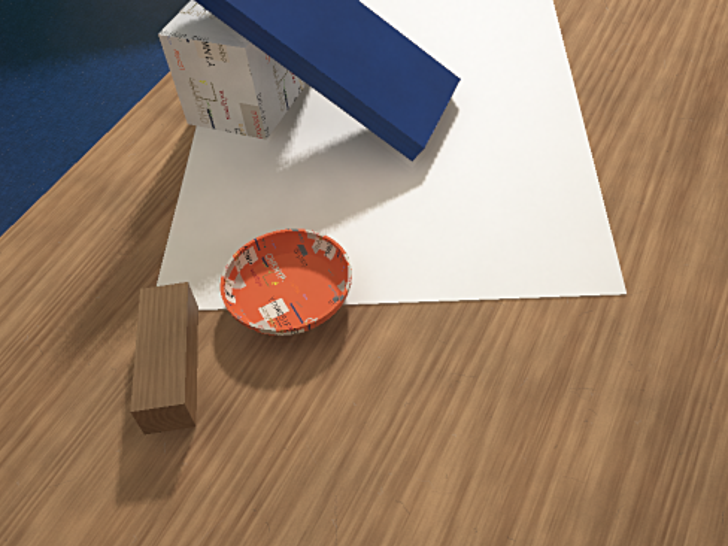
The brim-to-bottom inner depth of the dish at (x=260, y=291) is 1.3 cm.
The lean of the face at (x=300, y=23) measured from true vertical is 55°.
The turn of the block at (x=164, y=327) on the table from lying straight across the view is 83°.
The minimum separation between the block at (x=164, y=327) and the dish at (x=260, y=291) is 1.8 cm.
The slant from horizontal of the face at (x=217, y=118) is 90°.
